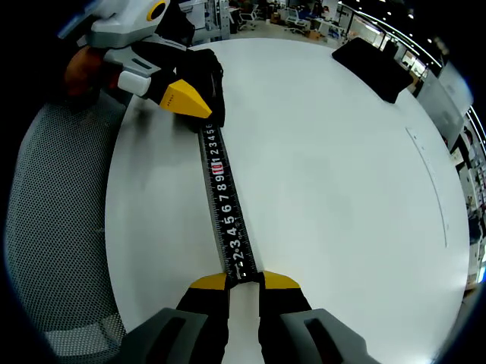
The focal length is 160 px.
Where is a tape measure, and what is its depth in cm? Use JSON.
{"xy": [226, 215], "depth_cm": 13.0}
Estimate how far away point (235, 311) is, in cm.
11.3
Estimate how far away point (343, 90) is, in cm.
21.4
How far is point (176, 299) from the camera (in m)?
0.11
